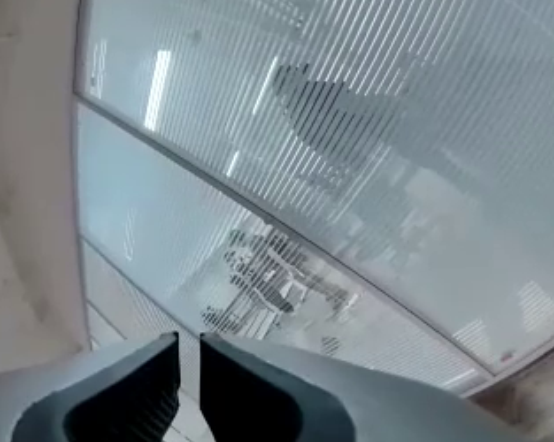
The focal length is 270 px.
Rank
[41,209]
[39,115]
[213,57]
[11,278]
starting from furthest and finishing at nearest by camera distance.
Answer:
[11,278], [41,209], [39,115], [213,57]

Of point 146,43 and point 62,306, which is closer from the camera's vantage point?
point 146,43

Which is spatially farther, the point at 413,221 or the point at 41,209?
the point at 41,209

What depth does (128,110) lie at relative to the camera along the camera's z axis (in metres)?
0.89

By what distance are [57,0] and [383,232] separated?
62.38 inches

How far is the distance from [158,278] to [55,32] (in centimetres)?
138.7

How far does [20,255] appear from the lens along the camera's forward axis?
167.4 cm

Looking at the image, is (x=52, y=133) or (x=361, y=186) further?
(x=52, y=133)

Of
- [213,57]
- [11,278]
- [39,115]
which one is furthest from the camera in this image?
[11,278]

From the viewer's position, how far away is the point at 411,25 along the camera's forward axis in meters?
0.55

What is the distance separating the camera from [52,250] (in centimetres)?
171.7

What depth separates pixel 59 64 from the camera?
849mm

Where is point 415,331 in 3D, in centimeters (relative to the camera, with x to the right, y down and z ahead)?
(51.0, 39.2, 95.6)

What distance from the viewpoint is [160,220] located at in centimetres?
112.2

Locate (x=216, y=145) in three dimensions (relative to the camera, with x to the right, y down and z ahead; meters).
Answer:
(-0.193, -0.252, 0.858)

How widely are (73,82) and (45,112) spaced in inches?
14.90

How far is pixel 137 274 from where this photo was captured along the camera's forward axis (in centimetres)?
142.2

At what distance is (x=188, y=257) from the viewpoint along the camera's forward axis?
3.846 feet

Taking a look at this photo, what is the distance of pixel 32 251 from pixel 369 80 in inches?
103.53

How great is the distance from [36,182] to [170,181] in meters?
1.32

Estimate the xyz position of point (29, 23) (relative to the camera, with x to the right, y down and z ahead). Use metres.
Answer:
(-1.193, -1.041, 0.758)

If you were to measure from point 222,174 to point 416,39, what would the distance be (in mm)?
689

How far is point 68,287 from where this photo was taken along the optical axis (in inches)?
76.36
